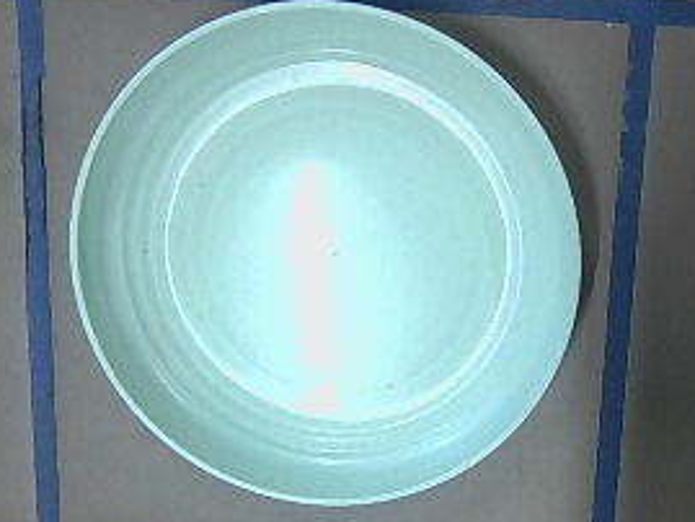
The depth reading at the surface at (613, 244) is 48 cm.
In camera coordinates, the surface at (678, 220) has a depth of 47 cm.
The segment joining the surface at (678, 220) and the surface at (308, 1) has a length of 17 cm.
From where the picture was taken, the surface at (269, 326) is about 51 cm away.
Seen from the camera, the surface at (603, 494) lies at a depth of 49 cm.
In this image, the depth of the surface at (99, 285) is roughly 51 cm.
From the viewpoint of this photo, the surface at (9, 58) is 51 cm away.
